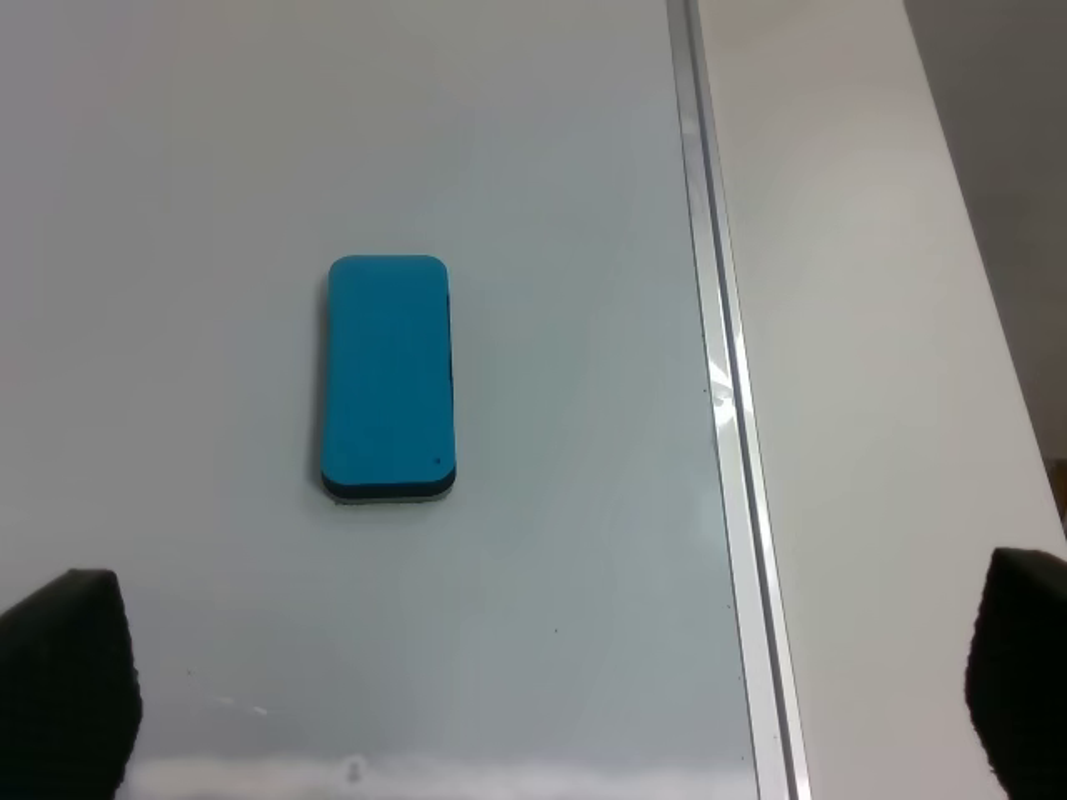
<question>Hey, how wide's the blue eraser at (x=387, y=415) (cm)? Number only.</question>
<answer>5.1</answer>
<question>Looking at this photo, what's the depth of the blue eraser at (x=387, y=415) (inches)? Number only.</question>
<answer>16.2</answer>
